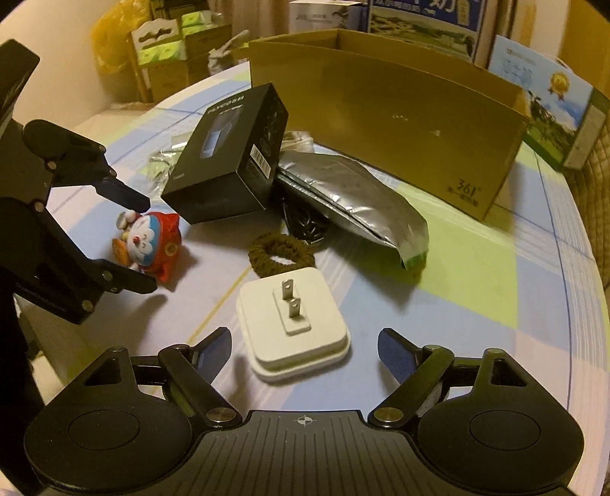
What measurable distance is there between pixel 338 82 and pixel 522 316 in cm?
29.1

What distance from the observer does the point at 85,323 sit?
17.9cm

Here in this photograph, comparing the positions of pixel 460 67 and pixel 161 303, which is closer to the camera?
pixel 161 303

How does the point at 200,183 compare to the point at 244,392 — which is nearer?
the point at 244,392

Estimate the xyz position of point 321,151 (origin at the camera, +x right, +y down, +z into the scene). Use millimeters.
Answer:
(20, -137, 329)

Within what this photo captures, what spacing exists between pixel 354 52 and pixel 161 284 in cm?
47.0

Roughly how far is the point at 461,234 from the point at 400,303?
0.112m

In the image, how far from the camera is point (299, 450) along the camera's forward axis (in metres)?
0.047

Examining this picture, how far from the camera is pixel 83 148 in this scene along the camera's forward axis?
0.511ft

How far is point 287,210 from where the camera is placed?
0.235m

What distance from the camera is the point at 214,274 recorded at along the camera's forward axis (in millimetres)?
215

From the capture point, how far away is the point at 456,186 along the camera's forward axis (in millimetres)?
257

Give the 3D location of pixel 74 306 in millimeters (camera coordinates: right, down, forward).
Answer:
(-131, 24, 122)

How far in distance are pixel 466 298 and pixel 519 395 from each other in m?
0.171

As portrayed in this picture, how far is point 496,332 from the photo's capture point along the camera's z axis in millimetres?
185

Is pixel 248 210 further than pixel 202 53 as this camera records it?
No

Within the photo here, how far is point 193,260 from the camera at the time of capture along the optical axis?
0.222 metres

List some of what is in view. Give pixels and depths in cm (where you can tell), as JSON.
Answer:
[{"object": "round table", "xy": [495, 275], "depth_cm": 22.0}, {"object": "yellow bag", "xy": [114, 34]}]
